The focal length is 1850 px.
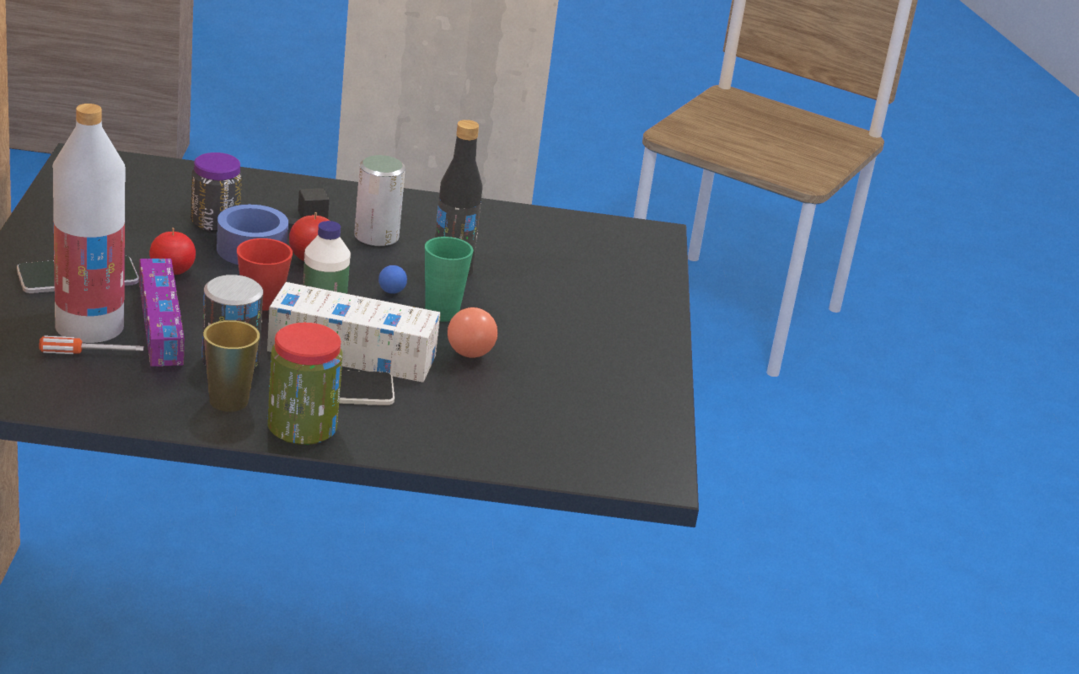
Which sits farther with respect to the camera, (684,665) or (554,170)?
(554,170)

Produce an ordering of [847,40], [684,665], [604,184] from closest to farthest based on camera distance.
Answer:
[684,665] → [847,40] → [604,184]

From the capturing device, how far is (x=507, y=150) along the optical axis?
4.42 meters

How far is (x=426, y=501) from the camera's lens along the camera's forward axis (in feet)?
11.68

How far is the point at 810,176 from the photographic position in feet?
13.00

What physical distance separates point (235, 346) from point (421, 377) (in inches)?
9.84

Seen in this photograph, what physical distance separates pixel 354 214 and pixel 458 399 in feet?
1.72

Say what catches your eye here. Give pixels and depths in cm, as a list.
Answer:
- cup (446, 275): 250.5 cm

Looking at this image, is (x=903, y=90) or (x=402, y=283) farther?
(x=903, y=90)

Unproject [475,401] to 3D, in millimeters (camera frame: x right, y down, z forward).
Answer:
(-83, 83, 2384)

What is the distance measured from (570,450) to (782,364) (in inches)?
76.24

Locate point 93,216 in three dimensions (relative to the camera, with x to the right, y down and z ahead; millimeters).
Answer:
(-556, -151, 2303)

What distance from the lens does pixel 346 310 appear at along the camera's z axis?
7.901ft

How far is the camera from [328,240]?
2466 mm

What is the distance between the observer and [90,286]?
2352 millimetres

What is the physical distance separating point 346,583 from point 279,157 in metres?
1.76

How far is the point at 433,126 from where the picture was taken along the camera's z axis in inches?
172.99

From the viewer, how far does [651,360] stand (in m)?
2.53
